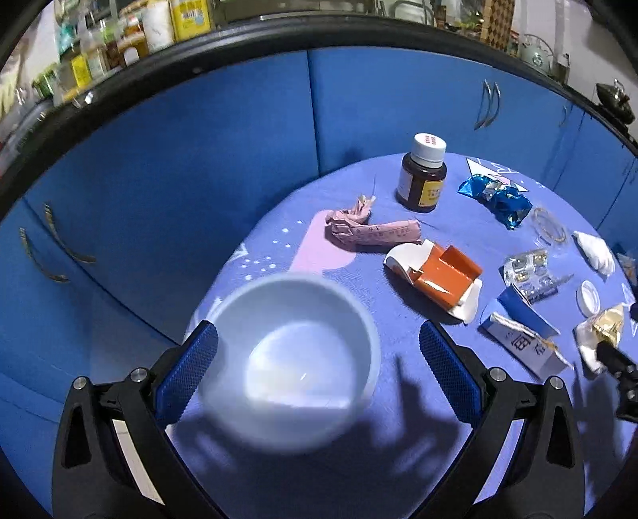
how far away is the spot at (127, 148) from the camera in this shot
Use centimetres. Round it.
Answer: 17 cm
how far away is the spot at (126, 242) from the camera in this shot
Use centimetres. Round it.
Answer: 24 cm
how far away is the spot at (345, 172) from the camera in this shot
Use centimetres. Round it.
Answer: 27 cm
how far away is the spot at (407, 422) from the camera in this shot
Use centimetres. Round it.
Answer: 12 cm
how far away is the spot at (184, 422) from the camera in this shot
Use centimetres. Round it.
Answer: 12 cm
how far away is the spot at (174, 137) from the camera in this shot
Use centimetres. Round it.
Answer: 20 cm
